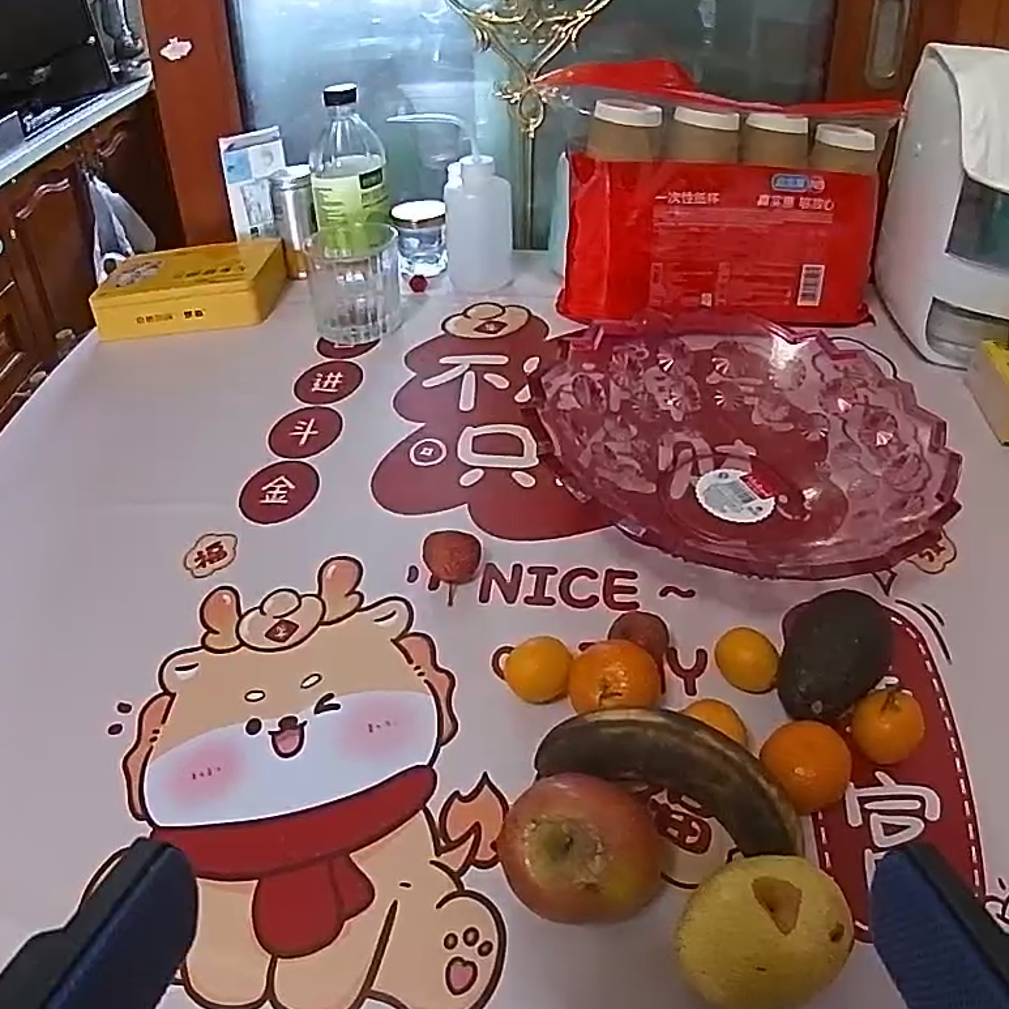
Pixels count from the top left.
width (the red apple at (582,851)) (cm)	7
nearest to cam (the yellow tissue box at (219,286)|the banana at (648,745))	banana
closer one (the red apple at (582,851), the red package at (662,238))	red apple
